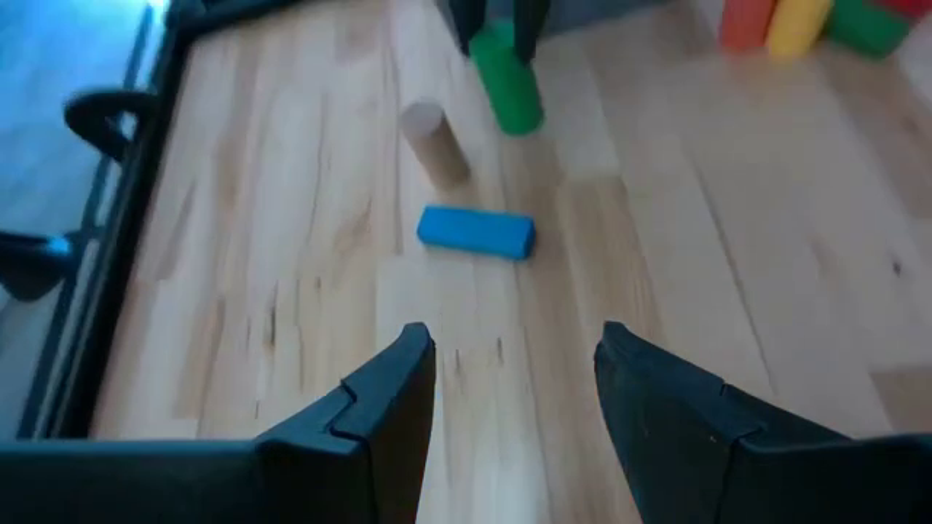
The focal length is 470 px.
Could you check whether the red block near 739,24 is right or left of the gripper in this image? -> right
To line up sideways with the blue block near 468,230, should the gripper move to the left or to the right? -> left
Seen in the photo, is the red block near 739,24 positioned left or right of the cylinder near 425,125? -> right
